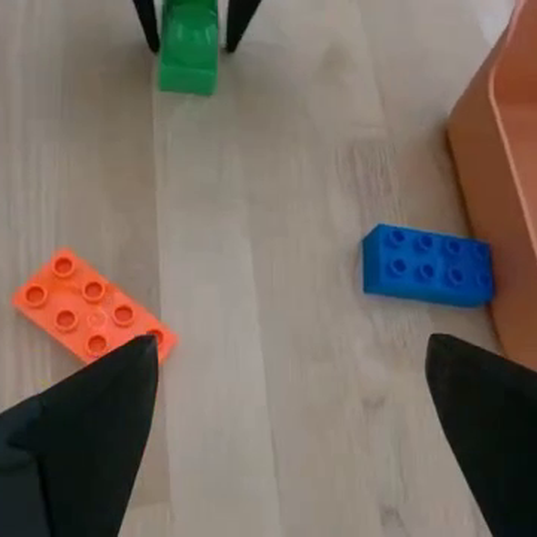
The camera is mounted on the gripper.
If this shot were printed on clear film and looked at from the back, would the flat orange block @ 88,312 appear on the left or right of the blue block @ 427,264? right
Suppose the picture is mirrored top-to-bottom. Is the blue block @ 427,264 then to the right or left of the flat orange block @ 88,312? right
